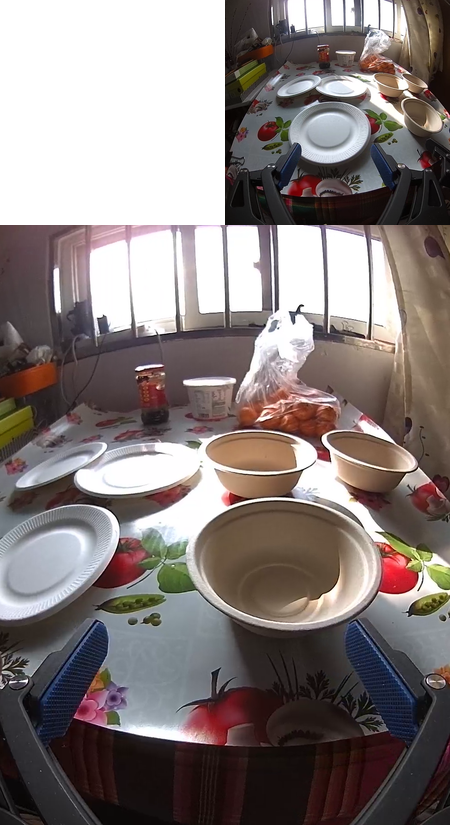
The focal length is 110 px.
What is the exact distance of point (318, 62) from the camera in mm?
703

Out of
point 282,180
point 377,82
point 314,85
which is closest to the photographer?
point 282,180

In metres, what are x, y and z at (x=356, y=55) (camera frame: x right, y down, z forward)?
(0.156, -0.449, 0.742)

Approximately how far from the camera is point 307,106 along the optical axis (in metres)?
0.30

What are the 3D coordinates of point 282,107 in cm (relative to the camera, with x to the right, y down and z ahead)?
(-17.4, -1.7, 30.4)

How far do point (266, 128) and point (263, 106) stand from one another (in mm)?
124

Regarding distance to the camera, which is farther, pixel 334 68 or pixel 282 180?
pixel 334 68

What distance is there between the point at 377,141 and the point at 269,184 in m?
0.20

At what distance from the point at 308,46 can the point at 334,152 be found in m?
0.78

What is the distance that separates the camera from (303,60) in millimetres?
727

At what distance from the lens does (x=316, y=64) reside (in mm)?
663

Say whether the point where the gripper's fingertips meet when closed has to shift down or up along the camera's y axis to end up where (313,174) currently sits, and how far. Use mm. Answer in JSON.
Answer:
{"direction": "down", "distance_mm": 67}

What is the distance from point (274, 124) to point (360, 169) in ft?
0.78

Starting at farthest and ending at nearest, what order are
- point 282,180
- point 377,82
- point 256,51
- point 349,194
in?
point 256,51, point 377,82, point 349,194, point 282,180

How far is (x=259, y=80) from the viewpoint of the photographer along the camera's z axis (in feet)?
1.66

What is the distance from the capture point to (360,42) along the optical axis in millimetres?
685

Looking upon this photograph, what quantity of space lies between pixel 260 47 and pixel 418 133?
902 mm

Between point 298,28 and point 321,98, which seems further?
point 298,28

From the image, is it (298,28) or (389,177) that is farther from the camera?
(298,28)

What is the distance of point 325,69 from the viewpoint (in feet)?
1.82

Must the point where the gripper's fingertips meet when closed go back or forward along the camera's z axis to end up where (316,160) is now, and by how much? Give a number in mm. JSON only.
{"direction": "forward", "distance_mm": 36}

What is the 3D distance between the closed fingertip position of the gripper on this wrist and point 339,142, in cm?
8.0

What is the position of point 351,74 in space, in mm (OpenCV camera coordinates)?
(66, -182, 484)

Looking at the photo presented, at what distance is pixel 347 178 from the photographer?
0.15 meters

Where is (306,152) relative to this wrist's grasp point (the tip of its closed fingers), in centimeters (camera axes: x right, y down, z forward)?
(-5.3, 3.4, 5.2)

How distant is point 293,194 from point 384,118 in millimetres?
262

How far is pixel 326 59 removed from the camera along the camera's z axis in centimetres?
54.3
